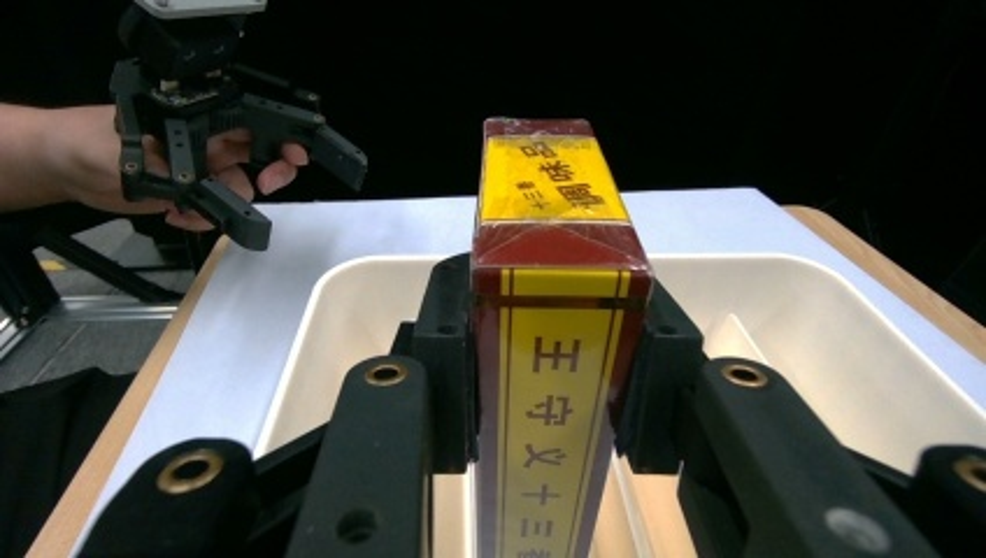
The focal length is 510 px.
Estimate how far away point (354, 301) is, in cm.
23.5
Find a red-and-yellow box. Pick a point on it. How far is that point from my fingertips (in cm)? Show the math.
Where the fingertips would meet: at (532, 308), depth ≈ 11.2 cm
Red-and-yellow box: at (563, 275), depth ≈ 6.7 cm
Forward = object depth − fingertip depth = 6.7 − 11.2 = -4.5 cm
Right of the fingertips ≈ 0.1 cm
Down from the fingertips ≈ -0.7 cm
Total distance = √(forward² + right² + down²) = √((-4.5)² + 0.1² + (-0.7)²) = 4.6 cm
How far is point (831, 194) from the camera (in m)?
1.141
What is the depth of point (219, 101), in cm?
29.3
